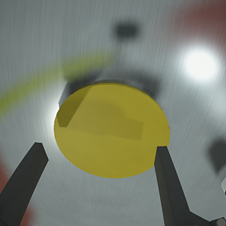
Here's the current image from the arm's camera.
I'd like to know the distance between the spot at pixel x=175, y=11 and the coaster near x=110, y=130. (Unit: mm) 100 mm
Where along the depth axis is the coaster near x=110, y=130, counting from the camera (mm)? 121 mm
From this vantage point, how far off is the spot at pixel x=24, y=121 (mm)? 130 mm
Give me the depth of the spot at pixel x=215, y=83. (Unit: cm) 9.8 cm
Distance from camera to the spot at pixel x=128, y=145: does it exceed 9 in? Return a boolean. false
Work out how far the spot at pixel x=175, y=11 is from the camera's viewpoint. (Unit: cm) 7.7 cm
